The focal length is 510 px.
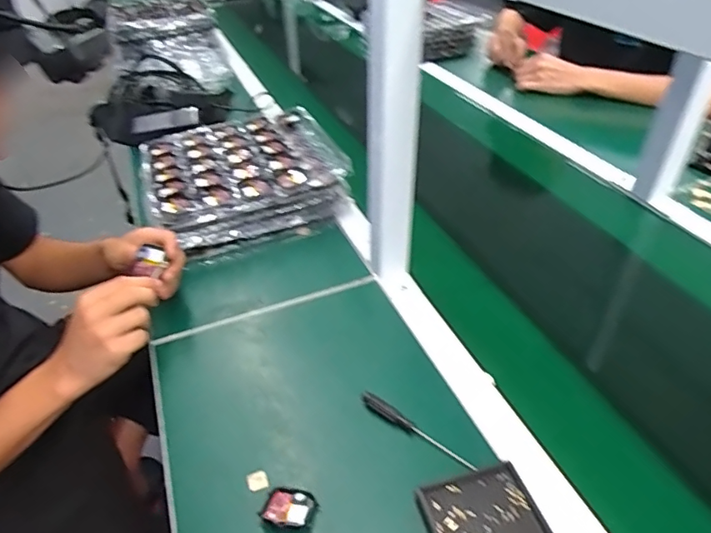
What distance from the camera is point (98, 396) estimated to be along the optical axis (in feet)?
2.394

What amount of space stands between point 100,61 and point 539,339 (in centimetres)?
57.2

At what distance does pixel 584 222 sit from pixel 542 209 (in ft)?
0.356

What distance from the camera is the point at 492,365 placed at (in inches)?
24.49

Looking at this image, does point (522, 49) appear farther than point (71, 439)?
Yes

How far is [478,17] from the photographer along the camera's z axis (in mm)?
1452

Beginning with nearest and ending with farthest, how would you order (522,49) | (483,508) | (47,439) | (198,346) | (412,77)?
1. (483,508)
2. (412,77)
3. (198,346)
4. (47,439)
5. (522,49)

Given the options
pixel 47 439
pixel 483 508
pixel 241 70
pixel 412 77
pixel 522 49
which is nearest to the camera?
pixel 483 508

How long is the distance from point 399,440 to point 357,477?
0.180ft

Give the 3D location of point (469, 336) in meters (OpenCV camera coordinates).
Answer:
(0.136, 0.083, 0.634)

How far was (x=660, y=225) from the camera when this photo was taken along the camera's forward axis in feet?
2.708

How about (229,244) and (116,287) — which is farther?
(229,244)

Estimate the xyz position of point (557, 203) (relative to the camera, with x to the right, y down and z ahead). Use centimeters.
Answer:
(52.6, -16.8, 138.0)

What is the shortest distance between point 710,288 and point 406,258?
0.467 metres

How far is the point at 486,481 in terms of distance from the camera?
0.462 meters

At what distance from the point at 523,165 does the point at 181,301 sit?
40.66 inches

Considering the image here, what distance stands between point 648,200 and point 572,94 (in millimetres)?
451

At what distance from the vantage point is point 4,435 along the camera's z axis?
0.525 m

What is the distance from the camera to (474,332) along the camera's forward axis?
24.86 inches

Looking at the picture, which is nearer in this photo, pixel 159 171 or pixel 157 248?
pixel 157 248

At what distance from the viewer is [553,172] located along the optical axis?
1.379m

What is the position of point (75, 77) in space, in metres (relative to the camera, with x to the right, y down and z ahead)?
(-0.287, -0.194, 0.499)

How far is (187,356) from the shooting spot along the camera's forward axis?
1.954ft
